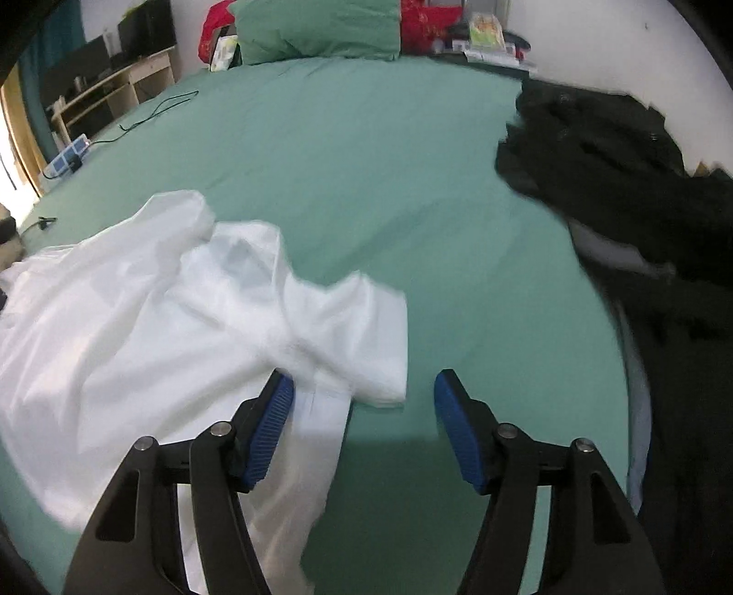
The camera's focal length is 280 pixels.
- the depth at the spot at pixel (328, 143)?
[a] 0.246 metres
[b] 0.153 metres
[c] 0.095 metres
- [a]
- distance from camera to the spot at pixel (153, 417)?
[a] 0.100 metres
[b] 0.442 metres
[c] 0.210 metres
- [a]
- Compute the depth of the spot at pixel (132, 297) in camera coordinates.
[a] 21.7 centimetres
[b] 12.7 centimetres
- [b]
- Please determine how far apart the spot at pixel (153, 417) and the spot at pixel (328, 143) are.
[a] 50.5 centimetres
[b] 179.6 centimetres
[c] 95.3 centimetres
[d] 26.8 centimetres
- [d]
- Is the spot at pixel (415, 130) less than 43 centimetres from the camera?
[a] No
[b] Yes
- [b]
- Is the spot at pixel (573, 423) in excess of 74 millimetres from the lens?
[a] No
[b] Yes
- [b]
